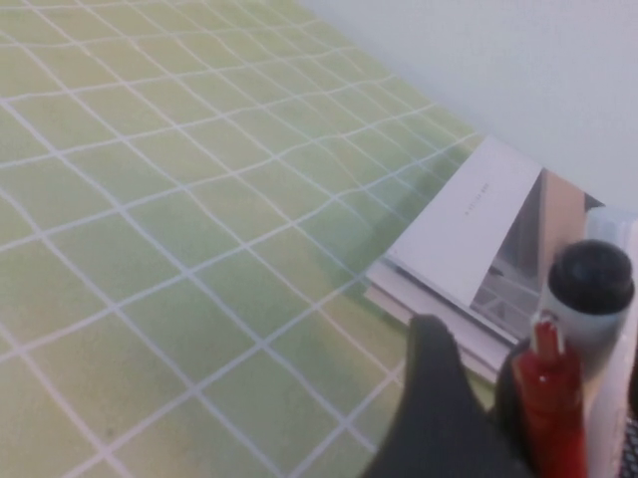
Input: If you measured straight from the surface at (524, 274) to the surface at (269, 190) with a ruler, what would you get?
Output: 14.8 cm
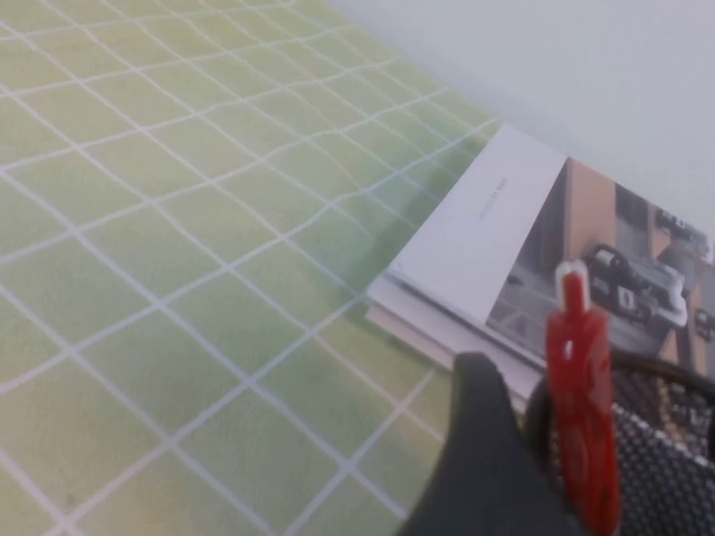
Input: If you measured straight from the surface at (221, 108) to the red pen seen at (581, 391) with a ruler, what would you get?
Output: 30.6 cm
